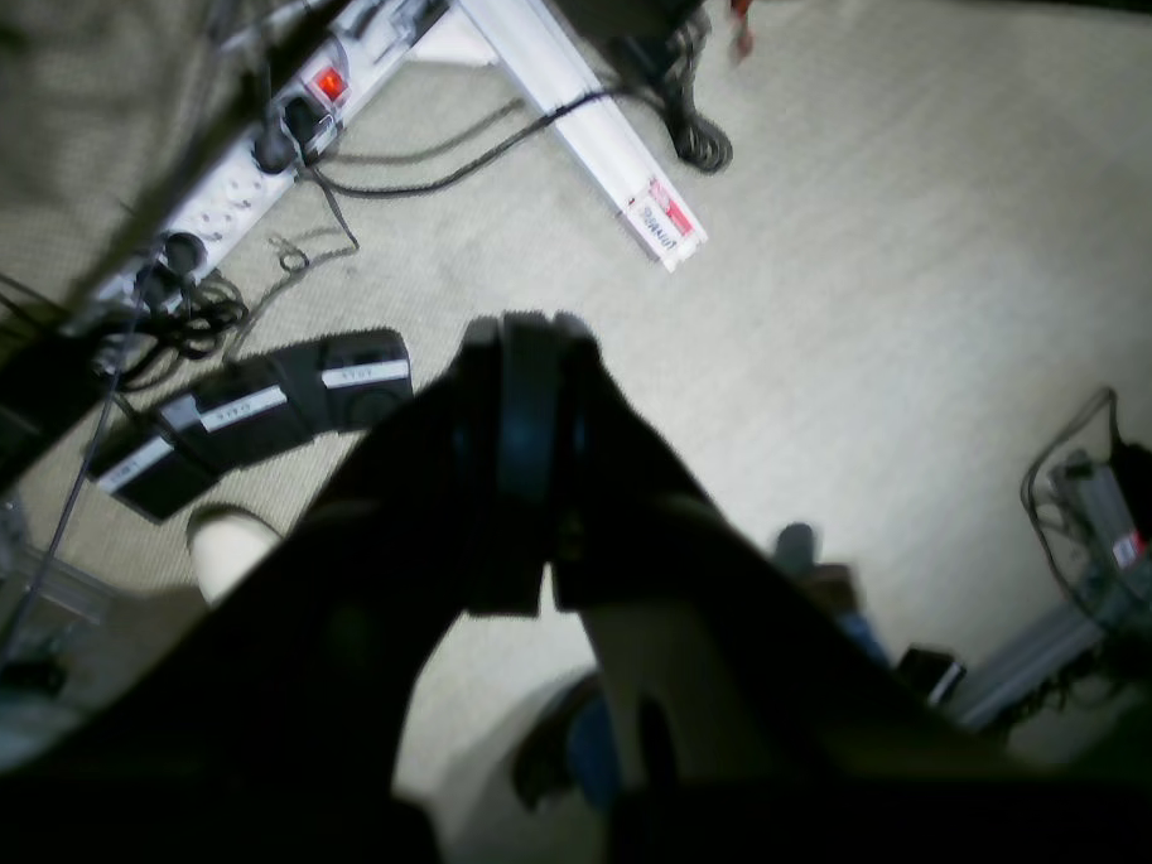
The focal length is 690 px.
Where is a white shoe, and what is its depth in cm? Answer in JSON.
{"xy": [231, 537], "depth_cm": 80.0}
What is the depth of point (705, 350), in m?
0.912
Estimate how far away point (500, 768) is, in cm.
113.4
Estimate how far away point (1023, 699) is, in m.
1.300
